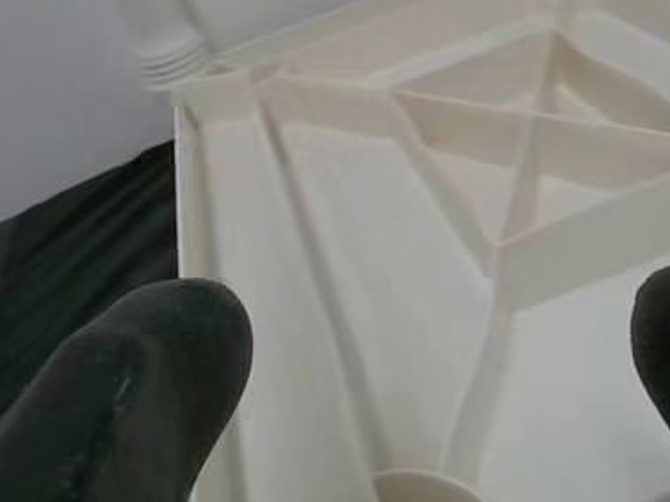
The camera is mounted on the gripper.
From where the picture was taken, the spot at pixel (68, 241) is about 17 inches away.
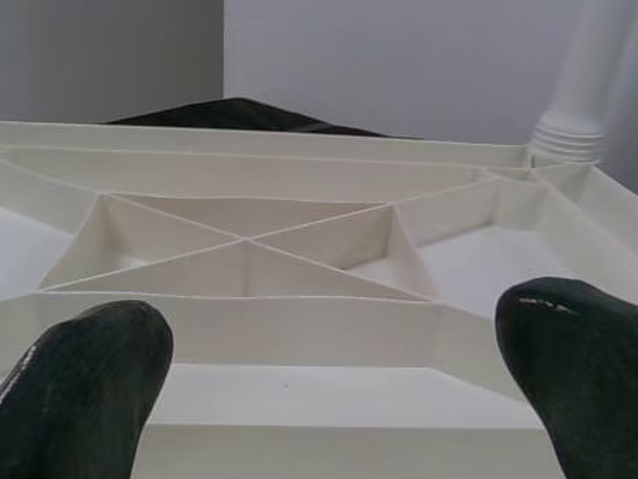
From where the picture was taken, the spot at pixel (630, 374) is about 3 inches away.
